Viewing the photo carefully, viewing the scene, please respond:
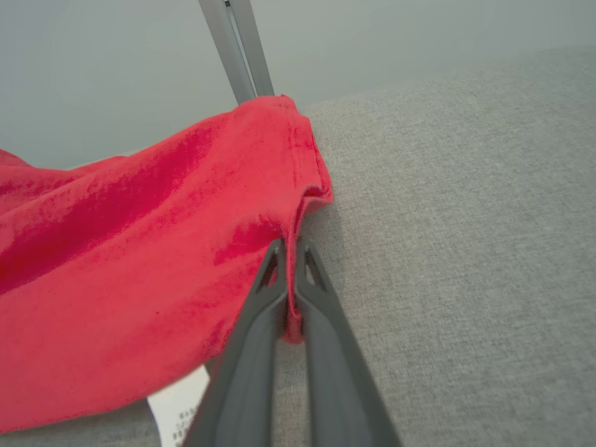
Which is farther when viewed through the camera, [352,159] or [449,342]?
[352,159]

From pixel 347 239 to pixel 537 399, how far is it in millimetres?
100

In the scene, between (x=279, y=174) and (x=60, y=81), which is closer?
(x=279, y=174)

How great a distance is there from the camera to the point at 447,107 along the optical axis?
0.25 metres

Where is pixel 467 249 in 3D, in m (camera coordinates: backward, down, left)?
(-0.156, 0.013, -0.084)

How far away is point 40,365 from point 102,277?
0.05 m

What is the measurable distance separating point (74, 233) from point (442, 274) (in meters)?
0.21

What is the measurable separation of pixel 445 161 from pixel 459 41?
1.482 ft

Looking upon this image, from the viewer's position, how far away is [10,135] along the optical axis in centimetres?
56.9

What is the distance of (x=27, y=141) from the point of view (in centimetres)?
58.5

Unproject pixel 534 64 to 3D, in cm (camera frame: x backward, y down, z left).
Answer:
(-27.5, -14.1, -21.0)

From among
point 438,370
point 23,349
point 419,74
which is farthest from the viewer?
point 419,74

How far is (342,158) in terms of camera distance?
8.76 inches

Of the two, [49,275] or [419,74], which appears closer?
[49,275]

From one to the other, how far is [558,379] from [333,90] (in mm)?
552

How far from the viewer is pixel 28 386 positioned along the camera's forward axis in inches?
5.20

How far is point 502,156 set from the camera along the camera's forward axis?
0.638 feet

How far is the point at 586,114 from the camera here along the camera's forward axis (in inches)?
8.26

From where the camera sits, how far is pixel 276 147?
20.6 cm

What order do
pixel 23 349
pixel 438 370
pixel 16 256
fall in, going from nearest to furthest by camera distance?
1. pixel 438 370
2. pixel 23 349
3. pixel 16 256

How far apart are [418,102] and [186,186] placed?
0.662ft

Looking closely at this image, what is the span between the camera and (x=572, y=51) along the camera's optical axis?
0.28m

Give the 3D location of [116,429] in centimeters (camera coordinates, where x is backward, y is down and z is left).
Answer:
(-12.8, 9.1, 8.0)
